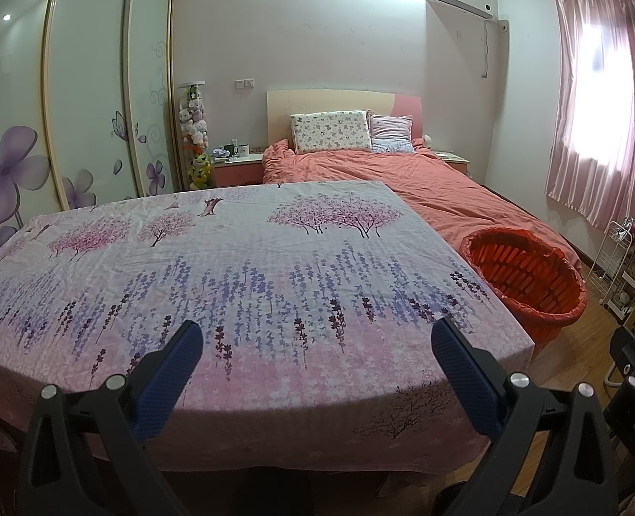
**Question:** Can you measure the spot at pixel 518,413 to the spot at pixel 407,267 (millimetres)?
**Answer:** 339 mm

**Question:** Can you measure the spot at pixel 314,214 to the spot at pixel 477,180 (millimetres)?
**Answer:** 3158 mm

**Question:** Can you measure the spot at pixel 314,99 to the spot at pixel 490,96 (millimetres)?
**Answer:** 2071 mm

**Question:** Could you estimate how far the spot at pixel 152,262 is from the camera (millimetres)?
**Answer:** 377 mm

